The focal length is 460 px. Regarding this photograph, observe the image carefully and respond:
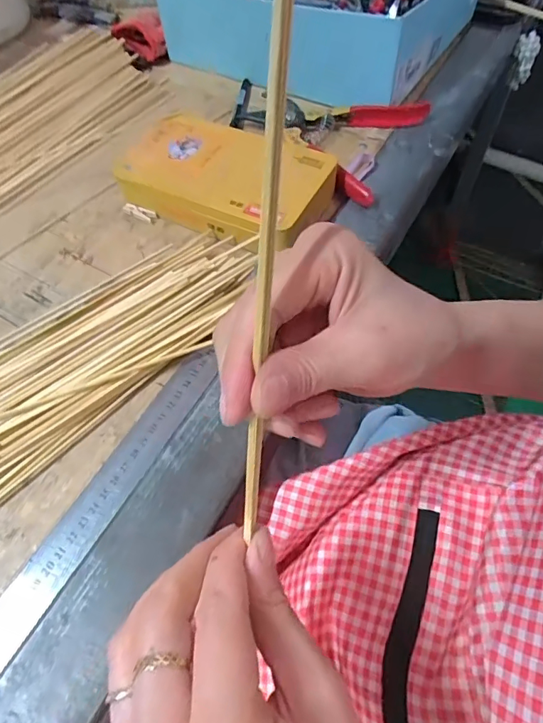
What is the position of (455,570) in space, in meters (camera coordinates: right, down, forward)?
(0.113, 0.128, 0.304)

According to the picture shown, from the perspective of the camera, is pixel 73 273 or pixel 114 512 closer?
pixel 114 512

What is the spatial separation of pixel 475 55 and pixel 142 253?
1.735 ft

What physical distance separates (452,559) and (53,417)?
274 mm

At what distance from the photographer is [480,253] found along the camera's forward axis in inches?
46.31

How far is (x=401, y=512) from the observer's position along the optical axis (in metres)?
0.328

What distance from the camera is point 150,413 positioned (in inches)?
12.89

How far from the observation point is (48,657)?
0.850 feet

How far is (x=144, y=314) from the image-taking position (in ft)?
1.133

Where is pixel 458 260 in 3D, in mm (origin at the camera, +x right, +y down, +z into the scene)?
(484, -267, 1202)

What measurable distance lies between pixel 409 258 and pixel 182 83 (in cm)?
83.5

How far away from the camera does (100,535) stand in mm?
289

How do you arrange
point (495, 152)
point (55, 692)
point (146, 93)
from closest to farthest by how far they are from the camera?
1. point (55, 692)
2. point (146, 93)
3. point (495, 152)

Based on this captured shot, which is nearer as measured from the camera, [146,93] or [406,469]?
[406,469]

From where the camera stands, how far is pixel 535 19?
0.560 meters

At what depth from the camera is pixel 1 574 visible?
0.283m

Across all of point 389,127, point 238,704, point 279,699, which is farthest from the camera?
point 389,127

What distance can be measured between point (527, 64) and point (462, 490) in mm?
590

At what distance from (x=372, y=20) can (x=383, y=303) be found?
1.198 feet

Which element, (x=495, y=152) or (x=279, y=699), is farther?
(x=495, y=152)

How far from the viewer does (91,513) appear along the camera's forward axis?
0.297 meters

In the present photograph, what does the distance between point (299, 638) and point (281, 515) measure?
163mm

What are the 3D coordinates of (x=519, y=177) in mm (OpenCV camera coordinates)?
(528, -396, 976)
